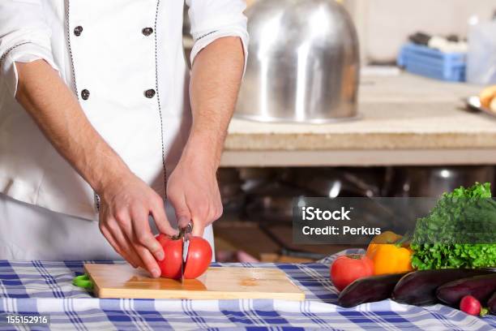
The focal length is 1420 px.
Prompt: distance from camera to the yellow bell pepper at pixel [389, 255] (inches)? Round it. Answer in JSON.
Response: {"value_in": 88}

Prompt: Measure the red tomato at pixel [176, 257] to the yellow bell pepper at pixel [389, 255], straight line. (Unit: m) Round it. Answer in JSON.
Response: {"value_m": 0.33}

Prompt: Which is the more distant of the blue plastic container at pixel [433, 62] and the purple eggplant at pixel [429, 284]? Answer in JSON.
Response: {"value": "blue plastic container"}

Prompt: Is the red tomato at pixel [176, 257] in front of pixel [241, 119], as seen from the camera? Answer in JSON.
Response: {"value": true}

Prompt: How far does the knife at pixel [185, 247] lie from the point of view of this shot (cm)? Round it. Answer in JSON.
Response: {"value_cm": 218}

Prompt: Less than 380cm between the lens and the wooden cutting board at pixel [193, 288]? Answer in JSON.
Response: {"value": true}

